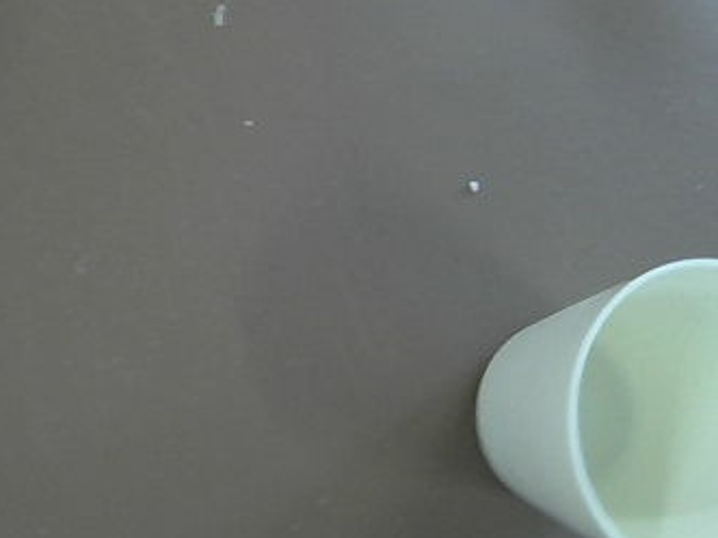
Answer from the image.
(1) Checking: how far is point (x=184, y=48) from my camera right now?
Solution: 31.3cm
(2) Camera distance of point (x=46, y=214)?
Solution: 29.5cm
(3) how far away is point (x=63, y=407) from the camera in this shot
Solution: 28.9cm
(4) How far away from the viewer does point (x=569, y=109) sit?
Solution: 34.6cm
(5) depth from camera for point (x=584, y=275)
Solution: 34.1cm
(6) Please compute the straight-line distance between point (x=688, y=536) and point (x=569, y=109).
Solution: 14.0cm
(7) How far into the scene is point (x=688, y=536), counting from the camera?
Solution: 30.2cm
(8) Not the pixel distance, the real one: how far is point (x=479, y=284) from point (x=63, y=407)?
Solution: 13.5cm
